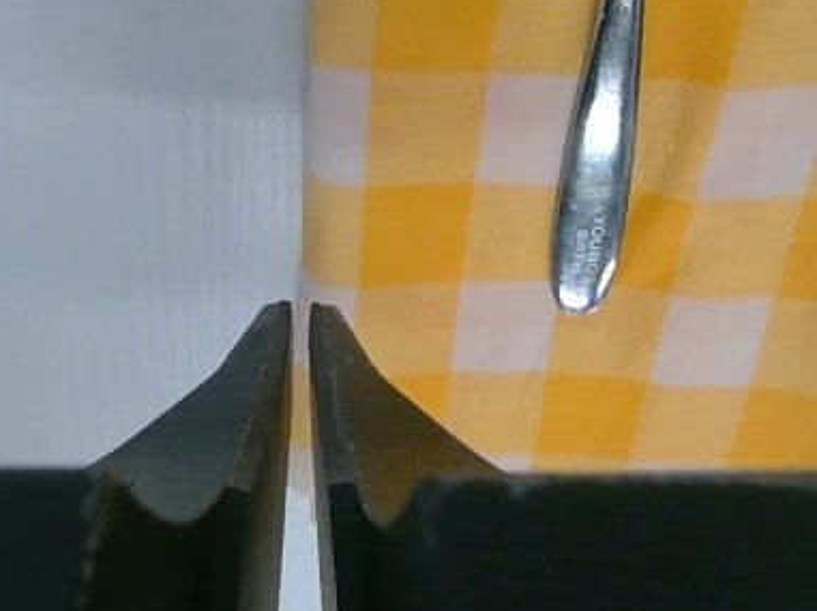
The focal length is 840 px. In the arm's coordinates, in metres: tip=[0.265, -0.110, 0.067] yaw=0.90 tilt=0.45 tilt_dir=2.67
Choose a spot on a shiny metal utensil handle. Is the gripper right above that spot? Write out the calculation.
Shiny metal utensil handle: pixel (595, 179)
Spot straight below the gripper: (319, 211)
Offset right in the image ≈ 0.061 m
Offset up in the image ≈ 0.010 m
Image right, in the arm's axes = (cos(yaw), sin(yaw)) = (cos(0.90), sin(0.90)) = (0.622, 0.783)
Image up, in the arm's axes = (-sin(yaw), cos(yaw)) = (-0.783, 0.622)
Move = offset right × image right + offset up × image up = 0.061 × (0.622, 0.783) + 0.010 × (-0.783, 0.622) = (0.030, 0.054) m
Goal = tip + move = (0.265, -0.110) + (0.030, 0.054) = (0.295, -0.056) m
Length of the move = √(0.030² + 0.054²) = 0.062 m
Lined up (within 0.02 m)? 0.062 ≥ 0.02, so no
